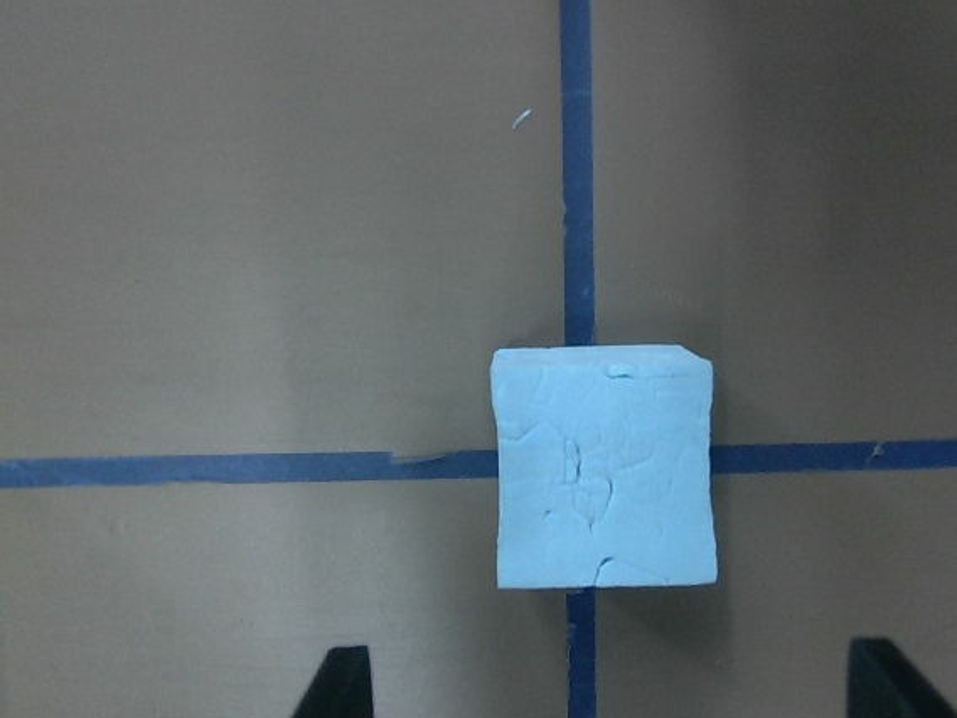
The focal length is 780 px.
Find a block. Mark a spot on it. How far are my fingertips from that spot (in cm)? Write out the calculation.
Where the fingertips would meet: pixel (604, 659), depth ≈ 16.0 cm
Block: pixel (604, 425), depth ≈ 20.4 cm
Ahead = object depth - fingertip depth = 20.4 - 16.0 = 4.4 cm
Right of the fingertips ≈ 0.3 cm
Down from the fingertips ≈ -4.5 cm
Distance = √(ahead² + right² + down²) = √(4.4² + 0.3² + (-4.5)²) = 6.3 cm
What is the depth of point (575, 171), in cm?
25.4
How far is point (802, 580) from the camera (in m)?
0.272
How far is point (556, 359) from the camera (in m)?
0.216
